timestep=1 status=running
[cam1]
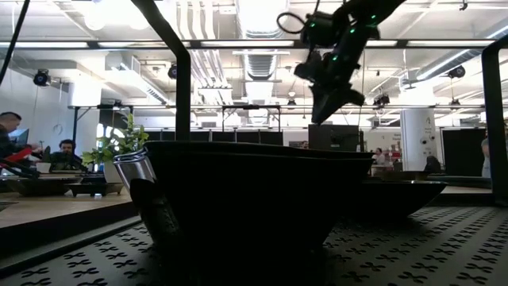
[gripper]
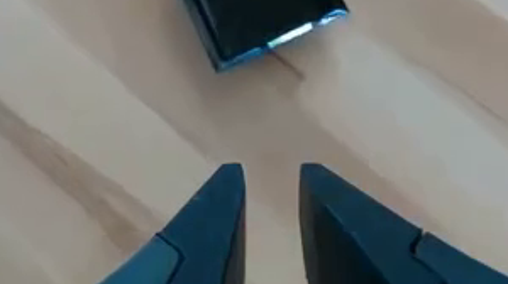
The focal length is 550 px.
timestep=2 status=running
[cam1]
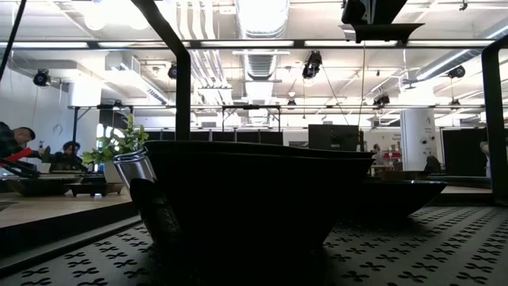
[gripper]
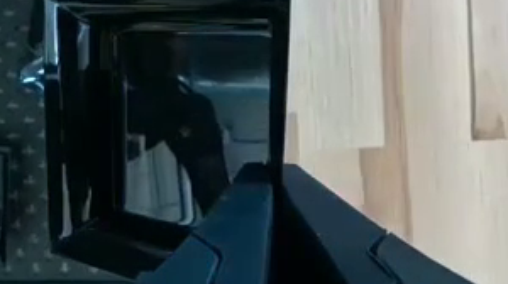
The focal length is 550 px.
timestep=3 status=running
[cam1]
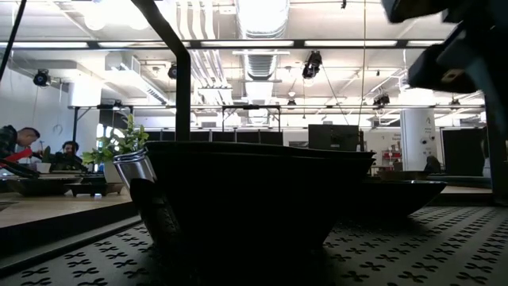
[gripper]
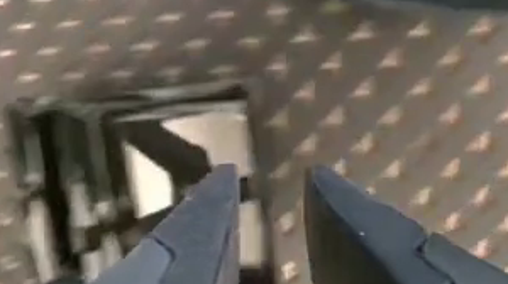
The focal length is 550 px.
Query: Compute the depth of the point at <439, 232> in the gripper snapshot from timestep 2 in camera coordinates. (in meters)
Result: About 0.292 m.
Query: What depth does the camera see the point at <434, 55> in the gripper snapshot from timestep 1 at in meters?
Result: About 0.245 m.
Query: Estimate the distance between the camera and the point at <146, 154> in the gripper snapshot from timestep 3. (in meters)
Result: About 0.167 m.
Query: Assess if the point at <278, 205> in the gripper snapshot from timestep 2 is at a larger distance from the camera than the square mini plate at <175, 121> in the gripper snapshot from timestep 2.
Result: No.
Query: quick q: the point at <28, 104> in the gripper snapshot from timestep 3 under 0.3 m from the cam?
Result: Yes.
